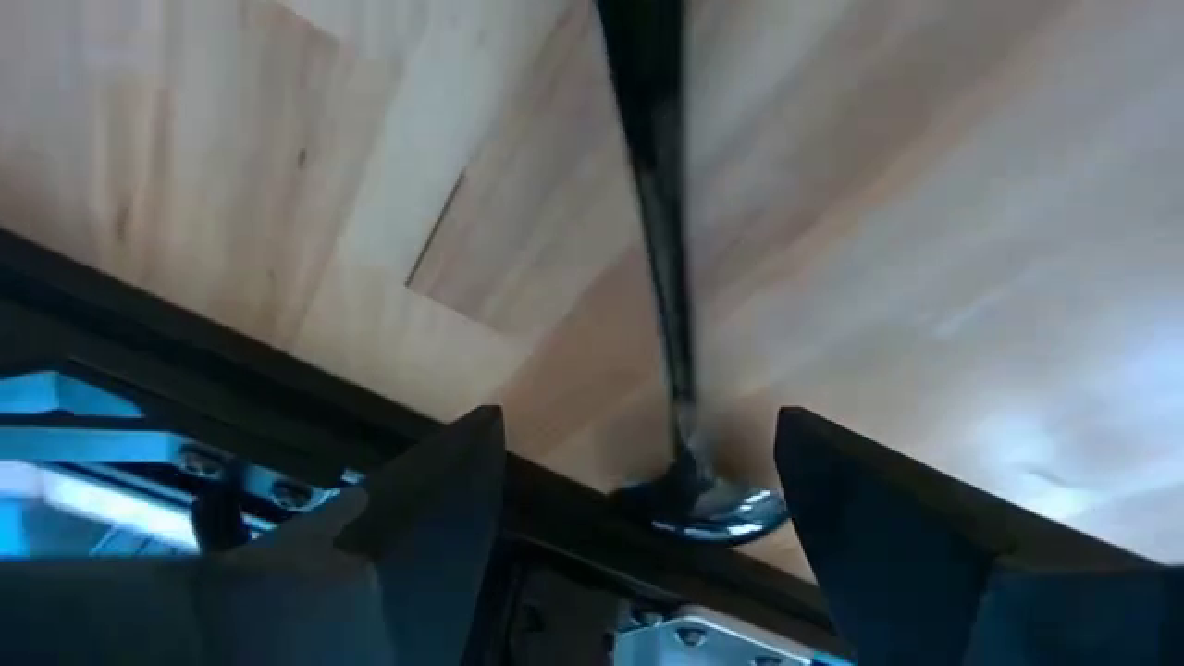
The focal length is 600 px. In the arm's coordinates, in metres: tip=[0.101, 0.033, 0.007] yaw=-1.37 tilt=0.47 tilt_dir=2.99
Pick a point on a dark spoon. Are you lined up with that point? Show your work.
Dark spoon: at (659, 278)
Going straight down, the gripper lands at: (660, 333)
Offset right in the image: about -0.001 m
Offset up in the image: about 0.015 m
Image right, in the arm's axes = (cos(yaw), sin(yaw)) = (cos(-1.37), sin(-1.37)) = (0.199, -0.980)
Image up, in the arm's axes = (-sin(yaw), cos(yaw)) = (0.980, 0.199)
Move = offset right * image right + offset up * image up = -0.001 * (0.199, -0.980) + 0.015 * (0.980, 0.199) = (0.015, 0.004) m
Goal = tip + move = (0.101, 0.033) + (0.015, 0.004) = (0.116, 0.037) m
Distance to move = sqrt(0.015^2 + 0.004^2) = 0.016 m
Lined up (within 0.02 m)? 0.016 < 0.02, so yes
